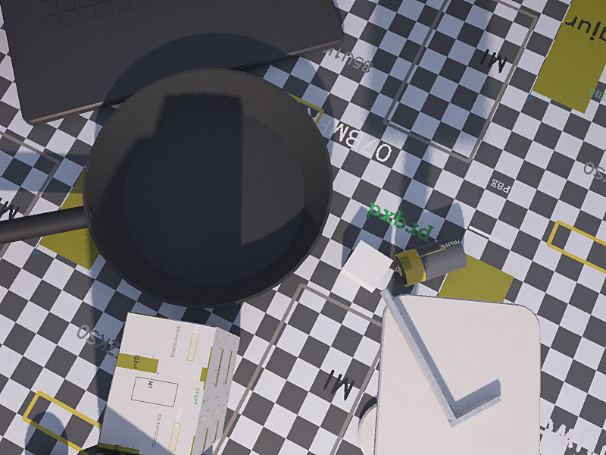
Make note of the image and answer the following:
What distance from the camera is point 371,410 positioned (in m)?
0.57

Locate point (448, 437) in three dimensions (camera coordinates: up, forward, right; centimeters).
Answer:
(-11.5, 33.1, 7.9)

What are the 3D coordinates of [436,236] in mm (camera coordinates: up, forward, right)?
(-9, 613, 136)

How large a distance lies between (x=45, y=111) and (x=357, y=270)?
364mm

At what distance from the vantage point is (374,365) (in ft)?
1.92

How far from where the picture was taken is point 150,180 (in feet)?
2.04

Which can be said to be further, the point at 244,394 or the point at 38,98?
the point at 38,98

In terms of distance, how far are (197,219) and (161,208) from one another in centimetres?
3.8

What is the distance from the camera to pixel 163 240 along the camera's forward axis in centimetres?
60.8

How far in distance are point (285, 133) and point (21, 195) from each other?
11.03 inches

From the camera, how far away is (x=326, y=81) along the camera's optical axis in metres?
0.65

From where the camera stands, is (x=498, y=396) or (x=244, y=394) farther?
(x=244, y=394)

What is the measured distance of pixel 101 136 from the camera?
1.939ft

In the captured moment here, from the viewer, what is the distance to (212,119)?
63.7 cm

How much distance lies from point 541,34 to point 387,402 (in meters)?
0.50

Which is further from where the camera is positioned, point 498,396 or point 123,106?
point 123,106

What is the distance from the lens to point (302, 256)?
1.852 ft
